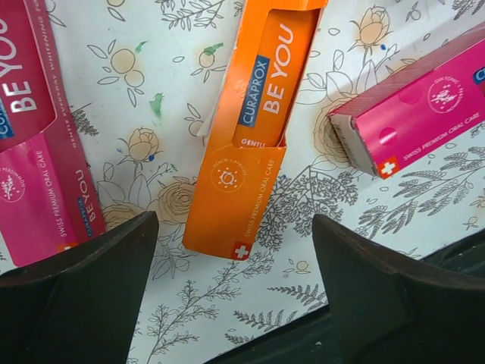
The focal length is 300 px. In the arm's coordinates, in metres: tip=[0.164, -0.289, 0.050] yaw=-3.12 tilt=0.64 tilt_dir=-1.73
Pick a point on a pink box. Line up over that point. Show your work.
Pink box: at (49, 208)
Spot straight below the gripper: (233, 220)
Offset right in the picture ≈ -0.086 m
Offset up in the picture ≈ 0.011 m
Picture right, in the arm's axes = (cos(yaw), sin(yaw)) = (cos(-3.12), sin(-3.12)) = (-1.000, -0.022)
Picture up, in the arm's axes = (-sin(yaw), cos(yaw)) = (0.022, -1.000)
Move = offset right * picture right + offset up * picture up = -0.086 * (-1.000, -0.022) + 0.011 * (0.022, -1.000) = (0.086, -0.009) m
New position = tip + move = (0.164, -0.289) + (0.086, -0.009) = (0.250, -0.298) m
Length of the move = sqrt(0.086^2 + (-0.009)^2) = 0.086 m
Already lined up (within 0.02 m)? 0.086 >= 0.02, so no
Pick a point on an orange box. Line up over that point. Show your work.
Orange box: at (246, 148)
Spot straight below the gripper: (233, 220)
Offset right in the picture ≈ 0.006 m
Offset up in the picture ≈ 0.036 m
Picture right, in the arm's axes = (cos(yaw), sin(yaw)) = (cos(-3.12), sin(-3.12)) = (-1.000, -0.022)
Picture up, in the arm's axes = (-sin(yaw), cos(yaw)) = (0.022, -1.000)
Move = offset right * picture right + offset up * picture up = 0.006 * (-1.000, -0.022) + 0.036 * (0.022, -1.000) = (-0.005, -0.036) m
New position = tip + move = (0.164, -0.289) + (-0.005, -0.036) = (0.159, -0.325) m
Length of the move = sqrt((-0.005)^2 + (-0.036)^2) = 0.036 m
Already lined up (within 0.02 m)? 0.036 >= 0.02, so no
